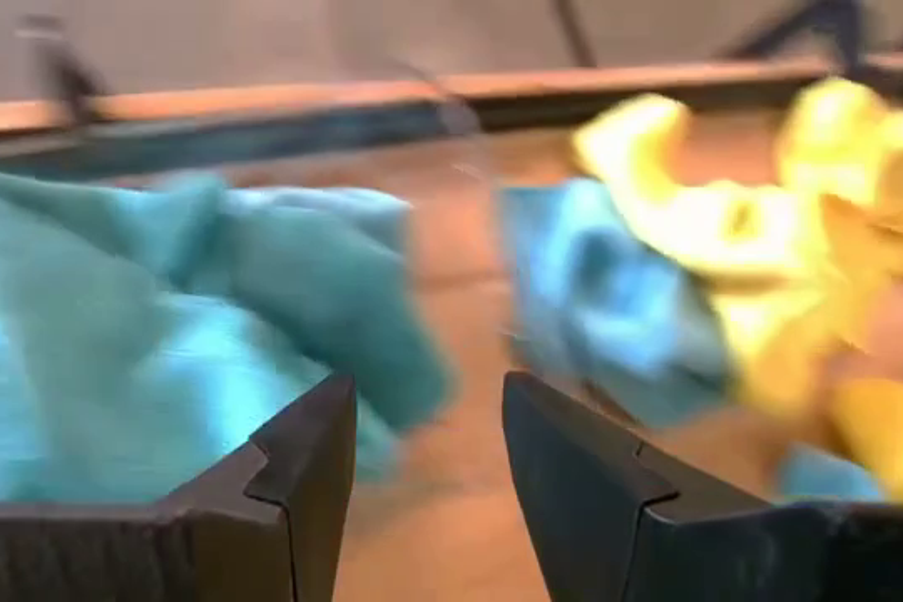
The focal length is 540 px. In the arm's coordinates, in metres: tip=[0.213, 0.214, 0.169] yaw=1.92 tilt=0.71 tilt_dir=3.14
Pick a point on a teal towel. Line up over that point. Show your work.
Teal towel: pixel (168, 318)
Going straight down, the gripper lands at: (304, 449)
Gap right in the picture ≈ -0.063 m
Gap up in the picture ≈ 0.039 m
Picture right, in the arm's axes = (cos(yaw), sin(yaw)) = (cos(1.92), sin(1.92)) = (-0.342, 0.940)
Picture up, in the arm's axes = (-sin(yaw), cos(yaw)) = (-0.940, -0.342)
Move = gap right × picture right + gap up × picture up = -0.063 × (-0.342, 0.940) + 0.039 × (-0.940, -0.342) = (-0.015, -0.073) m
New position = tip + move = (0.213, 0.214) + (-0.015, -0.073) = (0.198, 0.141) m
Distance to move = √((-0.015)² + (-0.073)²) = 0.075 m
Lined up to begin with (within 0.02 m)? 0.075 ≥ 0.02, so no
